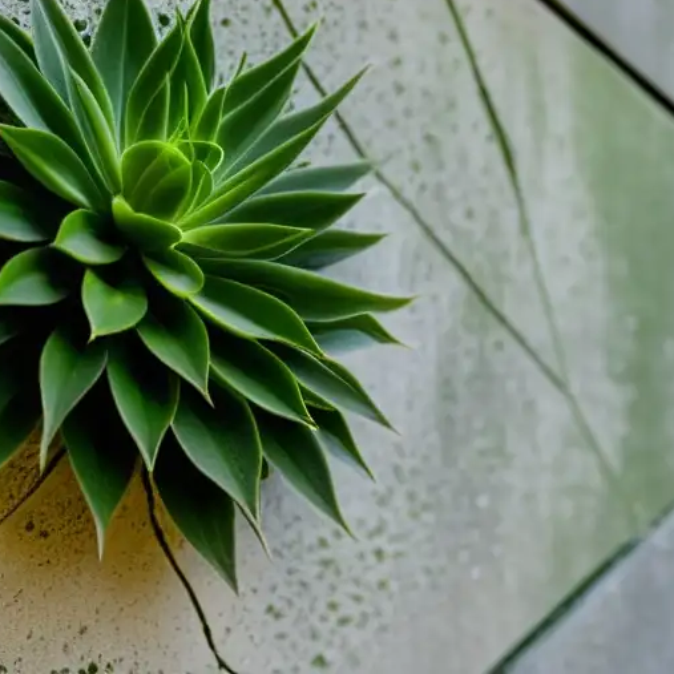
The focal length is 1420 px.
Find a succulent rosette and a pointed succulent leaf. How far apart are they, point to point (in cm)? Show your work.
Succulent rosette: pixel (134, 267), depth ≈ 39.4 cm
Pointed succulent leaf: pixel (309, 290), depth ≈ 42.4 cm
Difference in the image plane ≈ 4.7 cm
Depth difference = 42.4 - 39.4 = 3.0 cm
Total distance = √(difference in the image plane² + depth difference²) = √(4.7² + 3.0²) = 5.6 cm
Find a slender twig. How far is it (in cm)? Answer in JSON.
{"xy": [24, 497], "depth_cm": 40.0}
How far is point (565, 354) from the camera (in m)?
0.566
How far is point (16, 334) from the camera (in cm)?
38.2
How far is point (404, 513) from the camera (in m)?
0.501
